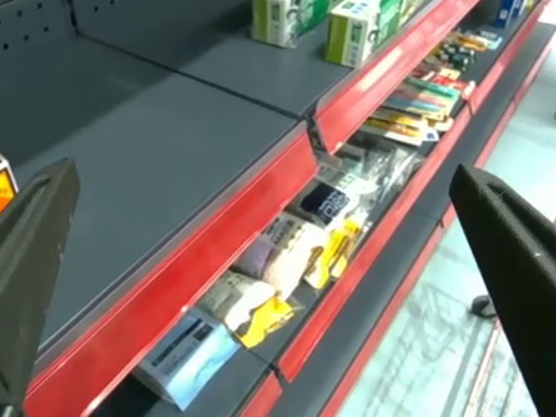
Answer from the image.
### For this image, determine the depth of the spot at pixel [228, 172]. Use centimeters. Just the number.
36

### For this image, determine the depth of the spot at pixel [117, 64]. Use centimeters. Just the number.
48

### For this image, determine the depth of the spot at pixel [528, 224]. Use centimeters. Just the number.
12

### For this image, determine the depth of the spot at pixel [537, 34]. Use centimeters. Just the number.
234

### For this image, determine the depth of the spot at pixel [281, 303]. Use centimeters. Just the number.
77

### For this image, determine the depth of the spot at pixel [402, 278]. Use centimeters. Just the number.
131

